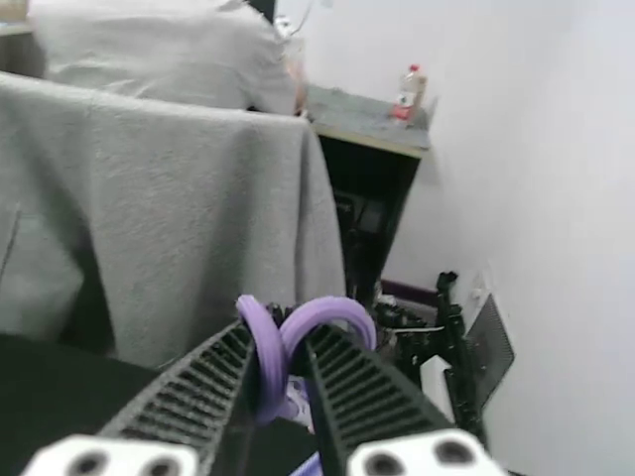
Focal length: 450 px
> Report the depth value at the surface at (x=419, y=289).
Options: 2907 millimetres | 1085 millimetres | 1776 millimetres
1776 millimetres
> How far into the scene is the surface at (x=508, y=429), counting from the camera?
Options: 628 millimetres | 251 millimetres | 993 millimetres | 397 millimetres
993 millimetres
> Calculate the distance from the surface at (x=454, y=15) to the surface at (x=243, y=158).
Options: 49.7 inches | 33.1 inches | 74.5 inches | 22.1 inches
49.7 inches
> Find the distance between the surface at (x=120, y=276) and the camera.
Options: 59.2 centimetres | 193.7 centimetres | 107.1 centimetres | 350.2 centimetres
59.2 centimetres
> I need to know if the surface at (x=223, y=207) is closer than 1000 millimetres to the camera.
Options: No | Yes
Yes
